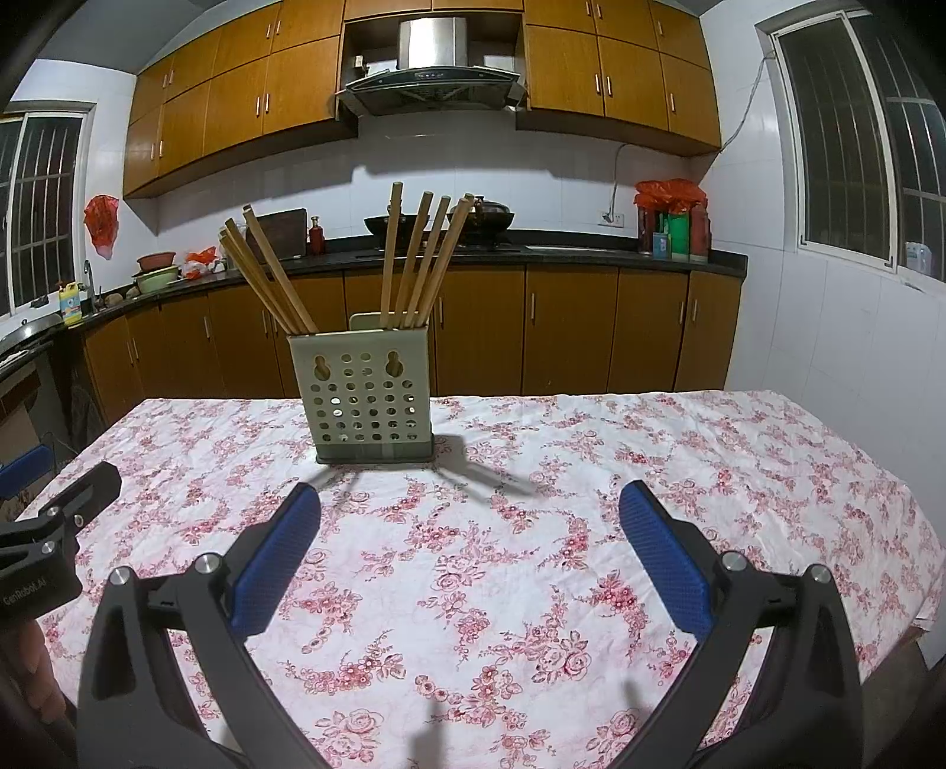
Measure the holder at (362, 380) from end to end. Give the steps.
Actual size ≈ 15.9 cm
Edge pixels: (357, 315), (364, 463)
Size in the image = √((364 − 357)² + (463 − 315)²) = 148 px
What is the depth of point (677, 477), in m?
0.337
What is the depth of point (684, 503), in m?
0.294
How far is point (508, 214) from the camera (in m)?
1.555
